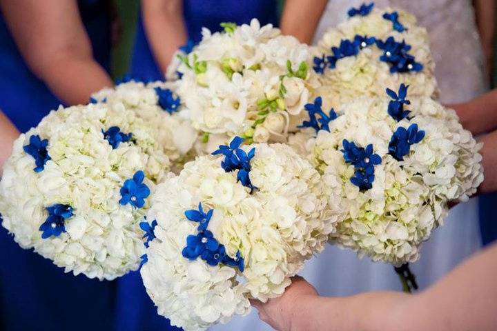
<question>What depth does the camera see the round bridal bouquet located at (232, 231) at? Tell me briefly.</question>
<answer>It's roughly 93.5 centimeters from the lens.</answer>
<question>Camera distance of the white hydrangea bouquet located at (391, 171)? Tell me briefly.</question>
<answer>102.0 centimeters.</answer>
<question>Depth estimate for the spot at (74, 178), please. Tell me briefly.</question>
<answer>About 102.7 centimeters.</answer>
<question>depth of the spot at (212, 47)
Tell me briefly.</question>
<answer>Approximately 113.5 centimeters.</answer>
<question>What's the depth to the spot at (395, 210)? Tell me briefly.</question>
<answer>102.5 centimeters from the camera.</answer>
